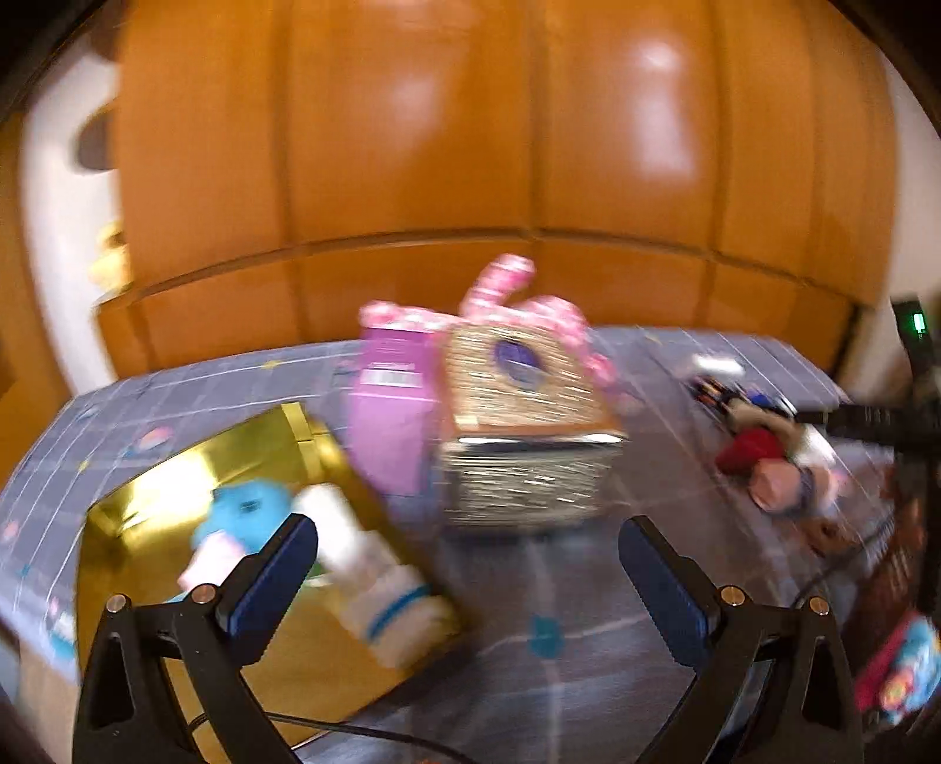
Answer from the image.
- the purple box at pixel (393, 399) observed depth (cm): 24.4
- grip width for the glittery gold box at pixel (530, 439) (cm): 11.2
